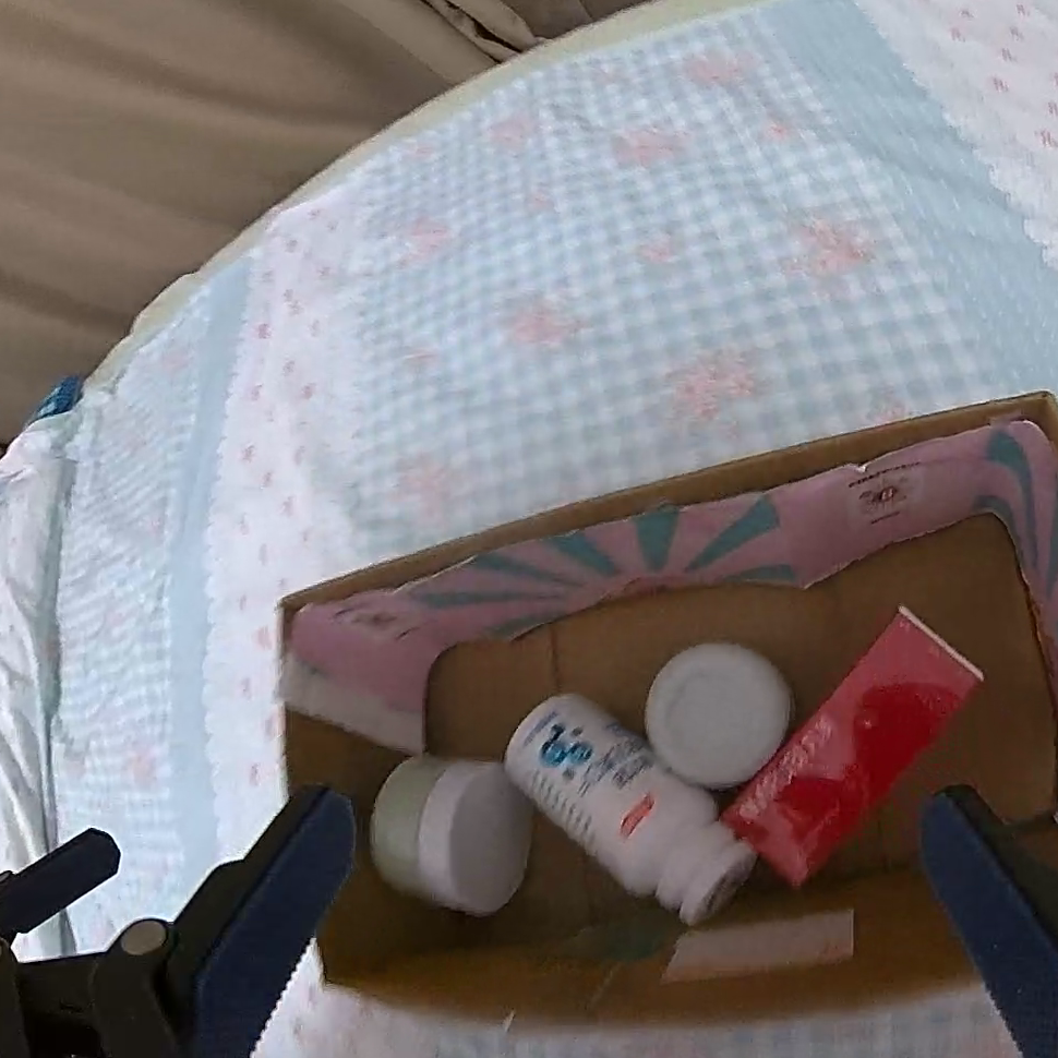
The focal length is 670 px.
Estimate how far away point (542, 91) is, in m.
0.40
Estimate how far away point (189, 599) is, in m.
0.44
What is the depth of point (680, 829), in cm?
23.3
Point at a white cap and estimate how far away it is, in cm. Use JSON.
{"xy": [719, 705], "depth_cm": 24.5}
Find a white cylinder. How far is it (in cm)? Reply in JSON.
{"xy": [586, 769], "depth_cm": 24.9}
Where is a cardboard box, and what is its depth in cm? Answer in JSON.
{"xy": [574, 951], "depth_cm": 24.5}
